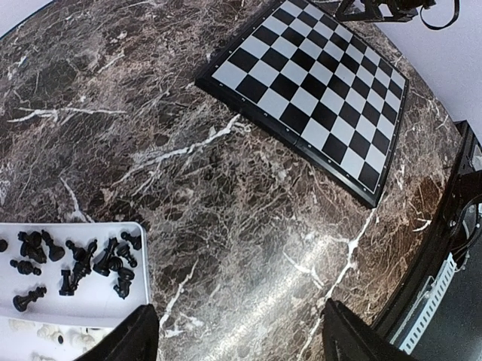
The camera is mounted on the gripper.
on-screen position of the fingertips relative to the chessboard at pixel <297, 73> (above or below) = below
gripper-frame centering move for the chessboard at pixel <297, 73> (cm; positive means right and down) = 8.0, -9.0
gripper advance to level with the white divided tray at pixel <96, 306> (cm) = 8.8
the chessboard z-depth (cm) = 32.0
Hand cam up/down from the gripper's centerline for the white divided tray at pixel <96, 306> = down
